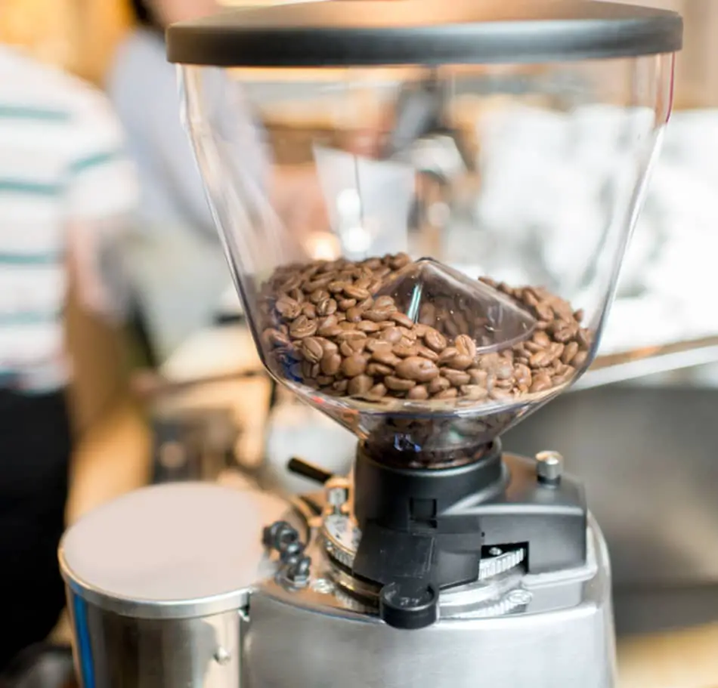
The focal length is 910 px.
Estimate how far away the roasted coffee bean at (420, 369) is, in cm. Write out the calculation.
Opposite edges: (397, 364), (438, 374)
Physical span ≈ 2.0 cm
Span in pixels = √((438 − 397)² + (374 − 364)²) = 42 px
Distance from the camera = focal length × physical span ÷ span in pixels = 910 × 2.0 ÷ 42 = 43.3 cm
